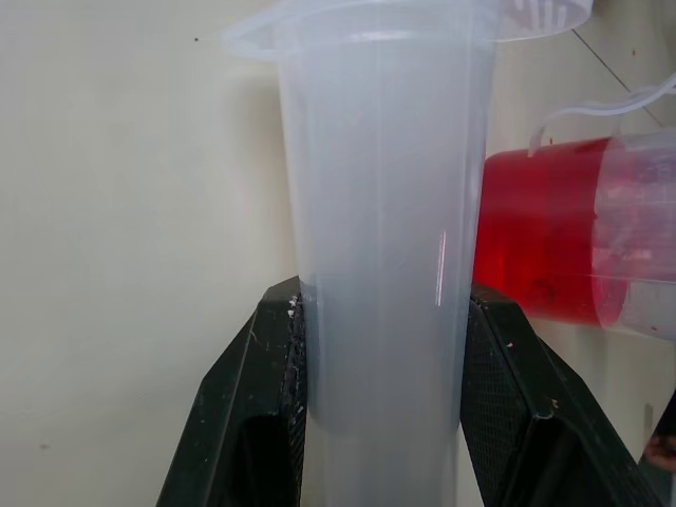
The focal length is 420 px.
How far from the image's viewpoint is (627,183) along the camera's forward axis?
0.118m

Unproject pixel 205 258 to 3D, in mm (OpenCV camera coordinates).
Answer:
(-29, 0, 93)

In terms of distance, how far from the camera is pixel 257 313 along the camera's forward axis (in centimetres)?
7.8

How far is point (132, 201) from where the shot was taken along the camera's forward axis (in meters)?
0.086

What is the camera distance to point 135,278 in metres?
0.086

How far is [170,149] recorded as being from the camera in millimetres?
90

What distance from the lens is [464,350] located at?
80 mm

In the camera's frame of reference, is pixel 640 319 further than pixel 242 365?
Yes

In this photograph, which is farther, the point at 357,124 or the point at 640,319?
the point at 640,319

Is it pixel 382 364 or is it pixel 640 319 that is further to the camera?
pixel 640 319

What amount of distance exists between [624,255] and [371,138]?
9.3cm

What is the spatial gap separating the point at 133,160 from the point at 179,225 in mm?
16

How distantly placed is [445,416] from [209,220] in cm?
6.5

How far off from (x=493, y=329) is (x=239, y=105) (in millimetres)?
75

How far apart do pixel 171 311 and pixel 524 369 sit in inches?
2.71

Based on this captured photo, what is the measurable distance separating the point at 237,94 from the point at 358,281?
57mm

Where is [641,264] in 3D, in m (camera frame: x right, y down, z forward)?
(0.085, 0.002, 0.116)

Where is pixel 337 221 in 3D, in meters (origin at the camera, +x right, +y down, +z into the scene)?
(0.000, -0.006, 0.072)

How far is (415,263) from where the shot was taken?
7.2cm

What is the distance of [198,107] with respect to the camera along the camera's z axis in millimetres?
94

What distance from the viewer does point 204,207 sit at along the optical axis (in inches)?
3.70
